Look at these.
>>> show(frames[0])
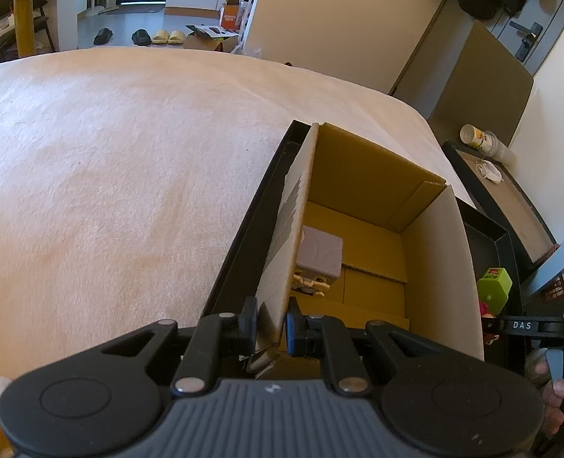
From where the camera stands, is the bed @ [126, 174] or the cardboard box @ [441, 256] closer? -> The cardboard box
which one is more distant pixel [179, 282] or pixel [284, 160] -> Pixel [284, 160]
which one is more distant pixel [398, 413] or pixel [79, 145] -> Pixel [79, 145]
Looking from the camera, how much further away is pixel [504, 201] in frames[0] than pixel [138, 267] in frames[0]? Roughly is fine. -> 369 mm
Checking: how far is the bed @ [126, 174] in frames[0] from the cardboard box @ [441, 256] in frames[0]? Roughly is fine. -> 324 mm
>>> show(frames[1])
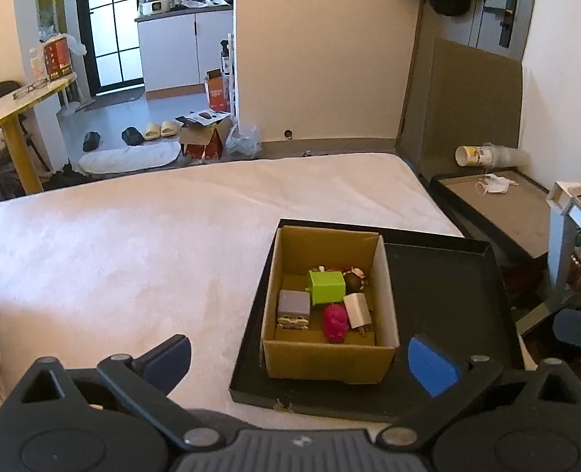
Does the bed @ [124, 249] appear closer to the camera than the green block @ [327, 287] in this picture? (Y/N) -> N
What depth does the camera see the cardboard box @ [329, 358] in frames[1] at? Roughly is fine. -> 359 mm
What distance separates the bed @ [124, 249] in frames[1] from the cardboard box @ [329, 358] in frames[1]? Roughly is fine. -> 457 mm
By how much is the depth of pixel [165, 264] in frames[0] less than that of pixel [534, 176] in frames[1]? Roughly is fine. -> 694 mm
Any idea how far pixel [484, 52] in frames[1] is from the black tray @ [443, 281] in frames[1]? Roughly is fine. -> 777 mm
